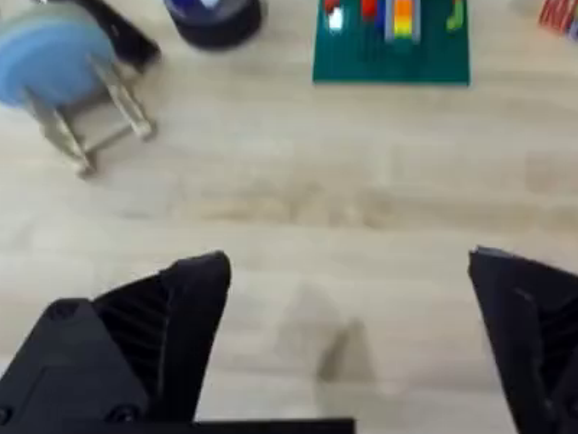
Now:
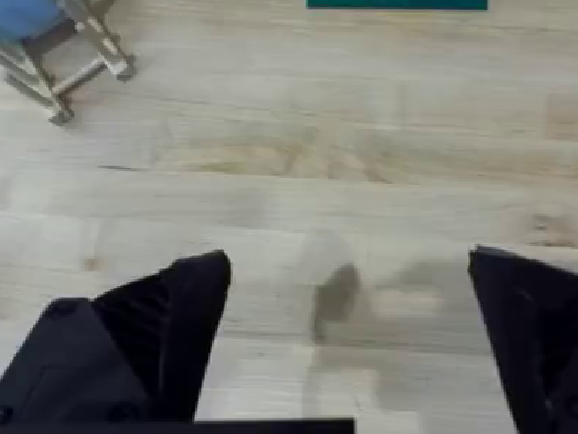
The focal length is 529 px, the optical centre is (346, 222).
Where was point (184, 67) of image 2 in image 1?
[201, 130]
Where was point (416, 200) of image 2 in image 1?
[411, 246]
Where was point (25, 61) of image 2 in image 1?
[59, 122]
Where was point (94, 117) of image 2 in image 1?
[117, 172]
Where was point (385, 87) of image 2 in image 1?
[381, 148]
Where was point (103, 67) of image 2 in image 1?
[129, 129]
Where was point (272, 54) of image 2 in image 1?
[280, 119]
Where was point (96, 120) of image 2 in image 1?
[118, 175]
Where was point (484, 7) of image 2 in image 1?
[467, 84]
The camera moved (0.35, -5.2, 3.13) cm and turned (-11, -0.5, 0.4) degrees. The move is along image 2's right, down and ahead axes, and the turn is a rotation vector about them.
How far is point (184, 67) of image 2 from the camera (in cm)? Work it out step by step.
Match in image 1: (201, 130)
Lens distortion: small
Corrected for the turn = (201, 130) rotated by (11, 0.5, -0.4) degrees = (197, 22)
Shift in y = 22 - 67 = -45 px
Pixels from centre = 22 - 222 = -200 px
Depth = (focal length * move down - pixels from centre * move ahead) / shift = (529 * (-5.2) - (-200) * 3.13) / (-45) = (-2750.8 - (-626)) / (-45) = -2124.8 / (-45) = 47.2 cm
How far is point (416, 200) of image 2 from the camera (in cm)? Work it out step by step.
Match in image 1: (411, 246)
Lens distortion: small
Corrected for the turn = (411, 246) rotated by (11, 0.5, -0.4) degrees = (416, 143)
Shift in y = 143 - 200 = -57 px
Pixels from centre = 143 - 222 = -79 px
Depth = (focal length * move down - pixels from centre * move ahead) / shift = (529 * (-5.2) - (-79) * 3.13) / (-57) = (-2750.8 - (-247.27)) / (-57) = -2503.53 / (-57) = 43.9 cm
